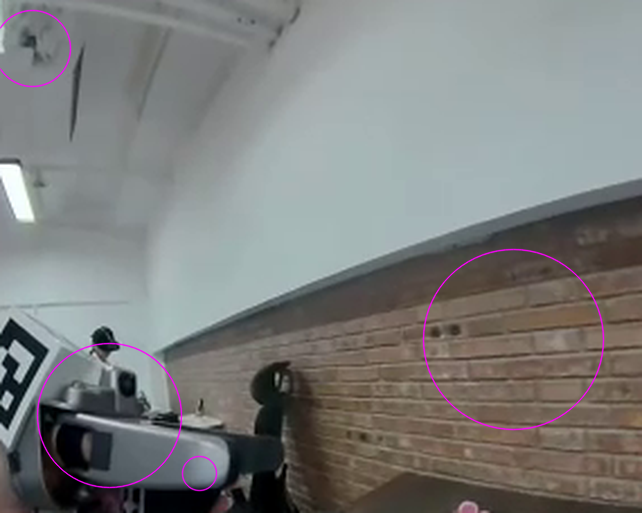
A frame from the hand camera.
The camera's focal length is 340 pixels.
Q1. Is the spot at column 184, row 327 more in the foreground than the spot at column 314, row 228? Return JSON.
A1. {"result": false}

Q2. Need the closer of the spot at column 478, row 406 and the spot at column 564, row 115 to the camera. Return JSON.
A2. {"result": "spot at column 564, row 115"}

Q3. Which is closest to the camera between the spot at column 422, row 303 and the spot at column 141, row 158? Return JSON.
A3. {"result": "spot at column 422, row 303"}

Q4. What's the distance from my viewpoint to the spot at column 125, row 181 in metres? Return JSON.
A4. {"result_m": 3.50}

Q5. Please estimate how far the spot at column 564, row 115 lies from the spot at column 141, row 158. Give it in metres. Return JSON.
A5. {"result_m": 3.42}

